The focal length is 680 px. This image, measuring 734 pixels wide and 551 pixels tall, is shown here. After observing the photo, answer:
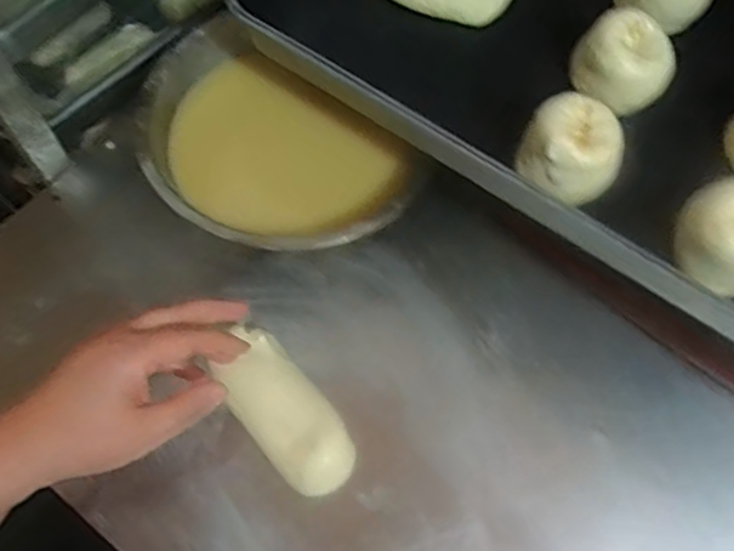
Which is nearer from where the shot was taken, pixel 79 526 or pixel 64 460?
pixel 64 460

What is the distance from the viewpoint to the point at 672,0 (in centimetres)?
47.1

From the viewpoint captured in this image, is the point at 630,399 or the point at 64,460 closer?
the point at 64,460

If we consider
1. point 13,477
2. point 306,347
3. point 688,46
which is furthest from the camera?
point 688,46

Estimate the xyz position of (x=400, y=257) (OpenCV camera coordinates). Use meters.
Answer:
(0.027, -0.014, 0.541)

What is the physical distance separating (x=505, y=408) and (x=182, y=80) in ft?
1.153

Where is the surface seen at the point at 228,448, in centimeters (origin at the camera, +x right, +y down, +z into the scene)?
(-9.6, 12.0, 47.6)

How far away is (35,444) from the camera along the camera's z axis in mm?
363

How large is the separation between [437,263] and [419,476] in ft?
0.534

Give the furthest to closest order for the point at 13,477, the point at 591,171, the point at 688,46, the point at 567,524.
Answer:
1. the point at 688,46
2. the point at 567,524
3. the point at 591,171
4. the point at 13,477

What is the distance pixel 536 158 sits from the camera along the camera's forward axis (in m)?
0.421

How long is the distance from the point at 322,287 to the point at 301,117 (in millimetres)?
152

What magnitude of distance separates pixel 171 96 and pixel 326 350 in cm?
23.4

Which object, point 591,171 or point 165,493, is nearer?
point 591,171

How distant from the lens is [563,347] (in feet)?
1.708

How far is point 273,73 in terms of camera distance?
54.9cm

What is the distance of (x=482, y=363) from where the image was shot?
518 mm

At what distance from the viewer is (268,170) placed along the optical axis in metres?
0.608

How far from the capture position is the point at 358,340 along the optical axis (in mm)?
519

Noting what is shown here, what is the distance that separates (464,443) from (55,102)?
44.4 centimetres

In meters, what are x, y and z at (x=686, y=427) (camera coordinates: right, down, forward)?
(0.228, 0.109, 0.487)

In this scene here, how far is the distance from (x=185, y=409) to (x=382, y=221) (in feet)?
0.606

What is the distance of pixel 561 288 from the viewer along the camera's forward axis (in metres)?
0.537
